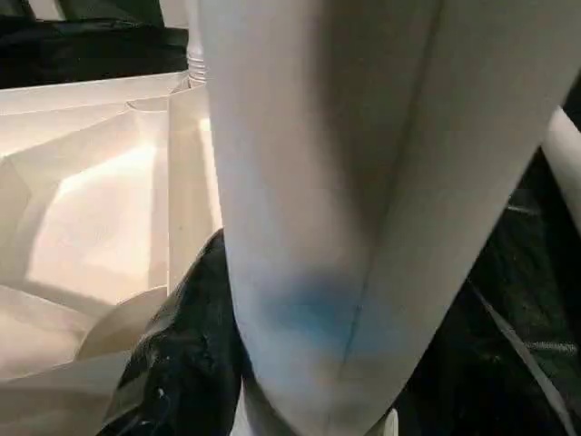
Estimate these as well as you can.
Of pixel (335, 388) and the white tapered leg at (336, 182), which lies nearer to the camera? The white tapered leg at (336, 182)
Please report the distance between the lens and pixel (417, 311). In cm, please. 6.2 cm
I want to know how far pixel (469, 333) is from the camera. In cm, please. 6.5 cm
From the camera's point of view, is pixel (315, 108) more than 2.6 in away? Nope
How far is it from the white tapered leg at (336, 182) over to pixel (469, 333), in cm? 4.2 cm
